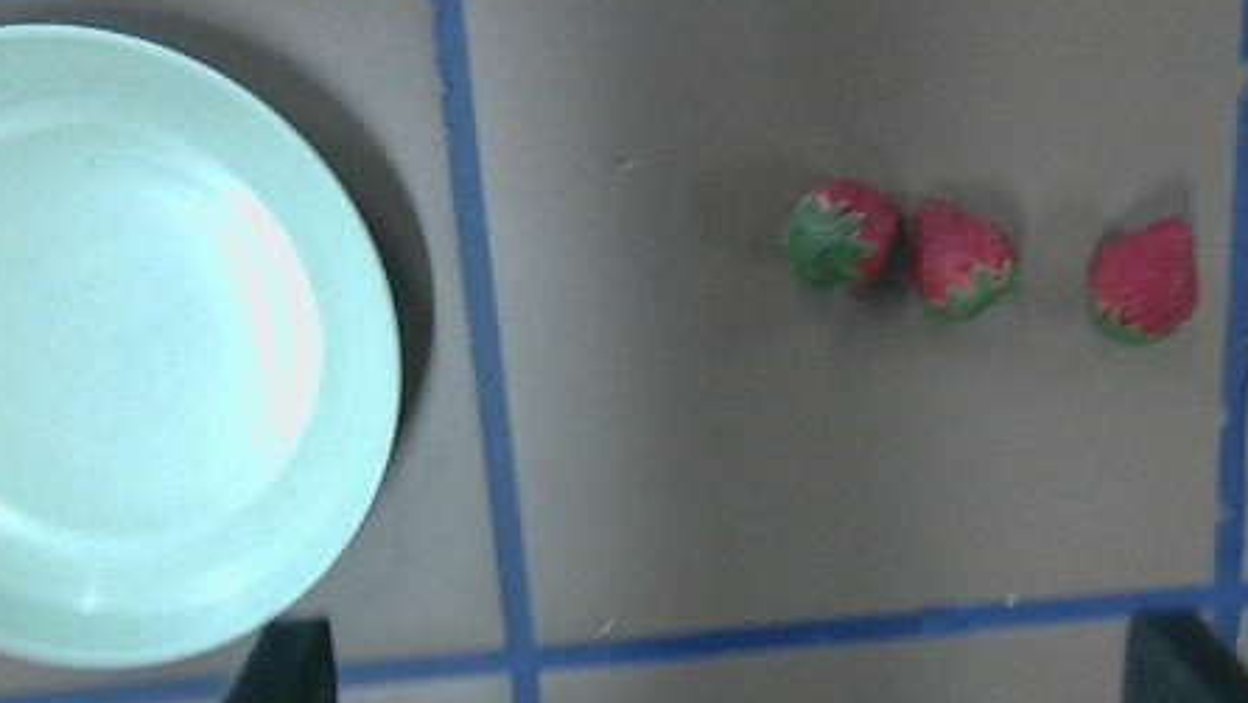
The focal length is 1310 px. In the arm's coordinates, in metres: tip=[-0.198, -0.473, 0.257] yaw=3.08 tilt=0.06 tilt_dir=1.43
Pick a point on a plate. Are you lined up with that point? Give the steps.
Plate: at (79, 331)
Spot straight below the gripper: (691, 226)
Error right in the image ≈ -0.193 m
Error up in the image ≈ -0.028 m
Image right, in the arm's axes = (cos(yaw), sin(yaw)) = (cos(3.08), sin(3.08)) = (-0.998, 0.062)
Image up, in the arm's axes = (-sin(yaw), cos(yaw)) = (-0.062, -0.998)
Move = error right × image right + error up × image up = -0.193 × (-0.998, 0.062) + (-0.028) × (-0.062, -0.998) = (0.194, 0.016) m
Goal = tip + move = (-0.198, -0.473) + (0.194, 0.016) = (-0.004, -0.457) m
Distance to move = √(0.194² + 0.016²) = 0.195 m
Lined up (within 0.02 m)? 0.195 ≥ 0.02, so no
